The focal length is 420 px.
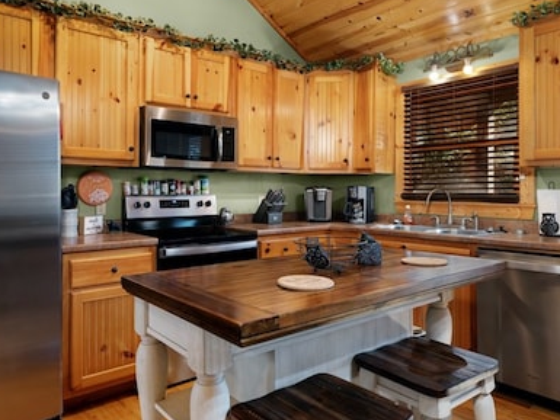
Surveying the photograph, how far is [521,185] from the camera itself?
320 cm

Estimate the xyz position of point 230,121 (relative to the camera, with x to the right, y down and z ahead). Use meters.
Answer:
(-0.41, -0.74, 3.41)

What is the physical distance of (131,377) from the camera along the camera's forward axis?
2683 millimetres

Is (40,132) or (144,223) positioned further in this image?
(144,223)

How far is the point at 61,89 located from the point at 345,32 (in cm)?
253

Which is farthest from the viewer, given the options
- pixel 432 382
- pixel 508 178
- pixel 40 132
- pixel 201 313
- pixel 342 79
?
pixel 342 79

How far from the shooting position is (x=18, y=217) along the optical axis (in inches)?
81.2

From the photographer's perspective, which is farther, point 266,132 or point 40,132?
point 266,132

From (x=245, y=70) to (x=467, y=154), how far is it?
2002mm

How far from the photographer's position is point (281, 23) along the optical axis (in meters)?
4.04

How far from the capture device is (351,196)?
13.2 ft

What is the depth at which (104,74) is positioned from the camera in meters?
2.74

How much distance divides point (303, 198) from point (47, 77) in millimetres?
2710

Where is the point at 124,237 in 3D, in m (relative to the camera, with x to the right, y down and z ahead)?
(-1.02, 0.17, 2.73)

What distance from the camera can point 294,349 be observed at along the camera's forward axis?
1.54 meters

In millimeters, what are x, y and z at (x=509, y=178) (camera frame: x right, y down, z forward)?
(1755, -258, 3308)

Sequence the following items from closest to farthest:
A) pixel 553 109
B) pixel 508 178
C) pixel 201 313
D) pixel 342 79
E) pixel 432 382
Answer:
pixel 201 313, pixel 432 382, pixel 553 109, pixel 508 178, pixel 342 79

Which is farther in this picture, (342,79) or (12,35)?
(342,79)

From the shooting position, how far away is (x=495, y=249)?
8.94 ft

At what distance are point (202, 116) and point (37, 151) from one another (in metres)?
1.36

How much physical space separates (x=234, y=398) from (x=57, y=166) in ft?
5.05

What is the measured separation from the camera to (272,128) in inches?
147

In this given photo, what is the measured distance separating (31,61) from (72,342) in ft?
5.58
